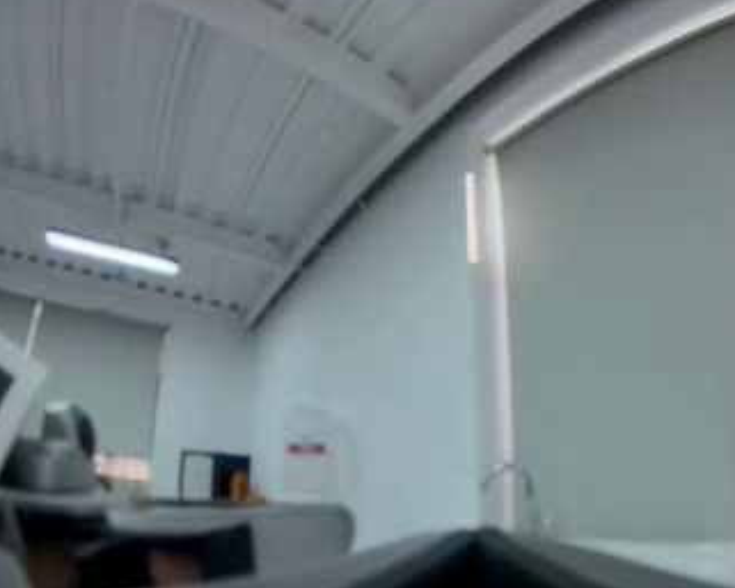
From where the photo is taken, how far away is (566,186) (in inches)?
47.32

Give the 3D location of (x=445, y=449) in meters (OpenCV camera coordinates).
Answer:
(0.257, 0.552, 1.125)

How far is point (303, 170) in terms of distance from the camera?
248.4 cm

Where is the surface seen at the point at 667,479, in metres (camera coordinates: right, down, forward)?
(0.754, 0.467, 0.578)

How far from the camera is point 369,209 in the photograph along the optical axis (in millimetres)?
2390

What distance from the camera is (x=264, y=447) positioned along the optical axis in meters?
3.274

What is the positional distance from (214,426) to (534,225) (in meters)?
4.281

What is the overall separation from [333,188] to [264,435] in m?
2.374

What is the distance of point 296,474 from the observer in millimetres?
1677

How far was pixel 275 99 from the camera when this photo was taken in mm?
1998

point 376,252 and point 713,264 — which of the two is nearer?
point 713,264

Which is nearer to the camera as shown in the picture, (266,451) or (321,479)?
(321,479)

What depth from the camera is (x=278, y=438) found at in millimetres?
2905

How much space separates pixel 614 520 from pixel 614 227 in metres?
0.950

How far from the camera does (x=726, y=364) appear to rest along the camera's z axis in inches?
21.42

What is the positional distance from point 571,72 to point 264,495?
3.851 m

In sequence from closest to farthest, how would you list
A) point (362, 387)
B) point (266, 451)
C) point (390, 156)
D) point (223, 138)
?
point (362, 387) → point (390, 156) → point (223, 138) → point (266, 451)

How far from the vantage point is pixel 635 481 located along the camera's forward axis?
2.135ft

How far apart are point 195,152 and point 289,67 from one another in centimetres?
95.4

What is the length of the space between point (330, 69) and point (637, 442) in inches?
76.49

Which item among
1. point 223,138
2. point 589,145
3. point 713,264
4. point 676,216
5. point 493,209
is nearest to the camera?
point 713,264

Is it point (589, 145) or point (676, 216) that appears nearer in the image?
point (676, 216)

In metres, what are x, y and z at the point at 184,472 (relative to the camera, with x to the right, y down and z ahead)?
(-2.078, 1.788, 3.431)
